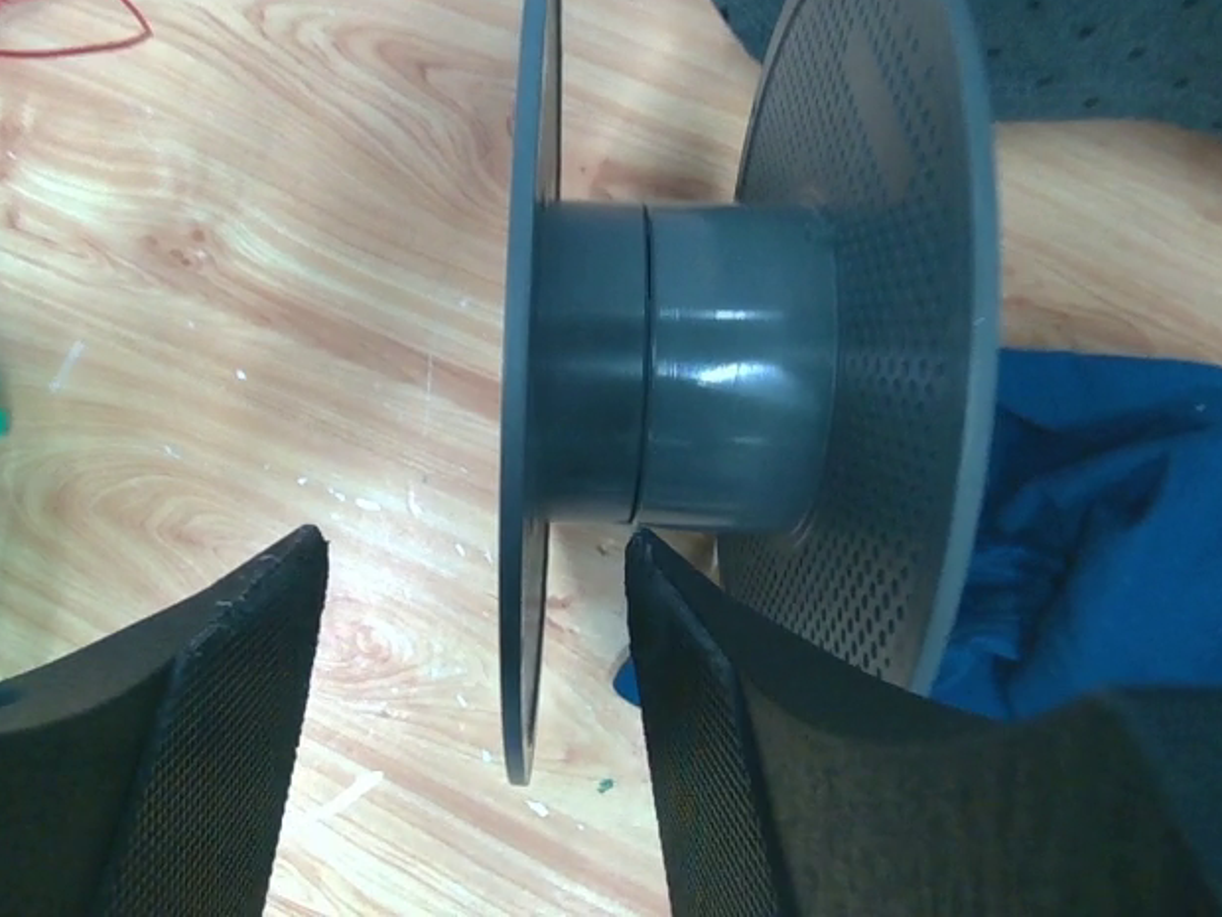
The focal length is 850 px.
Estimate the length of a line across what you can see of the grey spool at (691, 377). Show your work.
Real span ≈ 6.6 cm
Endpoints: (505, 377), (994, 377)
Apparent span = 994 - 505 = 489 px
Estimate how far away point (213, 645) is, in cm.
9.4
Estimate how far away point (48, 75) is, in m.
0.34
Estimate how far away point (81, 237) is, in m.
0.33
